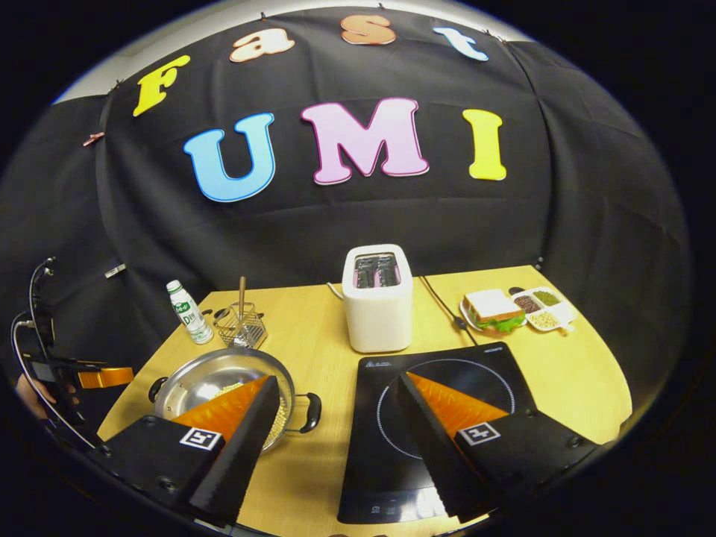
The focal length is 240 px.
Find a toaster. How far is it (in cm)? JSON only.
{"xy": [375, 278], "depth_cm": 44.8}
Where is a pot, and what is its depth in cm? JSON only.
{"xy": [223, 368], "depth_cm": 40.7}
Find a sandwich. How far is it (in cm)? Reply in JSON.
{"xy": [491, 308], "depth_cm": 45.0}
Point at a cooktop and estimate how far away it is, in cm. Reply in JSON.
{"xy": [385, 442], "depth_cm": 23.2}
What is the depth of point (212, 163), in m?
0.648
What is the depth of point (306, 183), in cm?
71.3
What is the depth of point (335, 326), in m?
0.563
